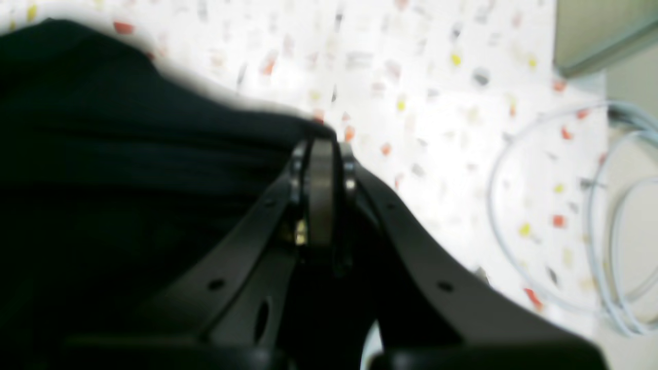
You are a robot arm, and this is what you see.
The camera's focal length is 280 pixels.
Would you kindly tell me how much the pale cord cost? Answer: Sorry, the photo can't show that.
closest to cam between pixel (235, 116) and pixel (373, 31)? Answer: pixel (235, 116)
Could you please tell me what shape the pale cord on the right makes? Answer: It curves into rounded loops.
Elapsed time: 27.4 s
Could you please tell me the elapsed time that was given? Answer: The elapsed time given is 27.4 s.
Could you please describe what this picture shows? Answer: A blurry close-up shows dark gripper fingers in front of dark, fabric-like material on a white surface speckled with colourful spots, with a pale looped cord at the right.
